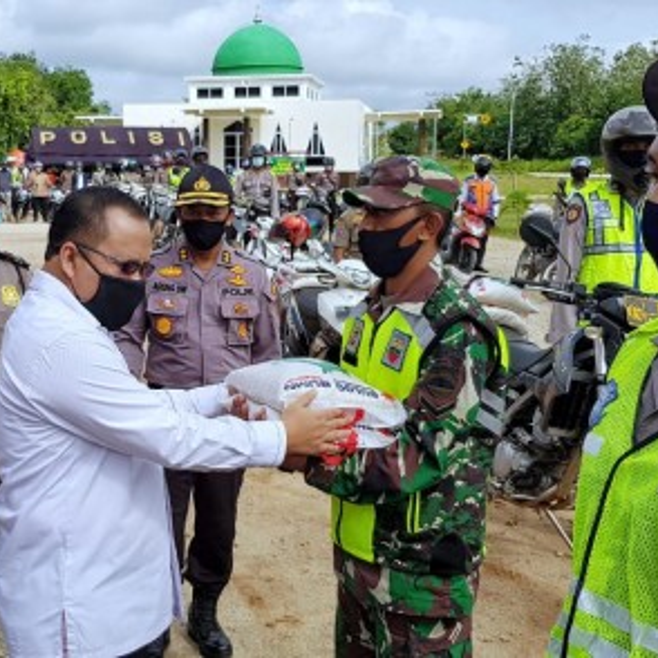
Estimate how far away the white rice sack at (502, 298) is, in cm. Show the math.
Opposite edges: (468, 291), (537, 309)
Actual size ≈ 36.1 cm
Size in pixels = sqrt((537 - 468)^2 + (309 - 291)^2) = 71 px
Focal length ≈ 910 px
Depth = focal length * actual size / size in pixels = 910 * 36.1 / 71 = 462.7 cm
